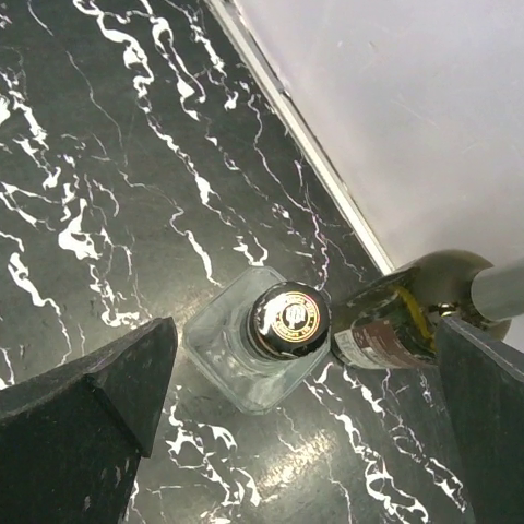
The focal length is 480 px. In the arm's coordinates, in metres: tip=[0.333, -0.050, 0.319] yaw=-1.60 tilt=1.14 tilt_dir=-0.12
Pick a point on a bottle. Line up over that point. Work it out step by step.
Bottle: at (450, 283)
Spot straight below the gripper: (290, 336)
Offset right in the picture: about 0.107 m
Offset up in the picture: about 0.040 m
Picture right, in the arm's axes = (cos(yaw), sin(yaw)) = (cos(-1.60), sin(-1.60)) = (-0.029, -1.000)
Picture up, in the arm's axes = (-sin(yaw), cos(yaw)) = (1.000, -0.029)
Move = offset right * picture right + offset up * picture up = 0.107 * (-0.029, -1.000) + 0.040 * (1.000, -0.029) = (0.037, -0.108) m
New position = tip + move = (0.333, -0.050) + (0.037, -0.108) = (0.370, -0.158) m
Length of the move = sqrt(0.037^2 + (-0.108)^2) = 0.114 m
Already lined up (within 0.02 m)? 0.114 >= 0.02, so no
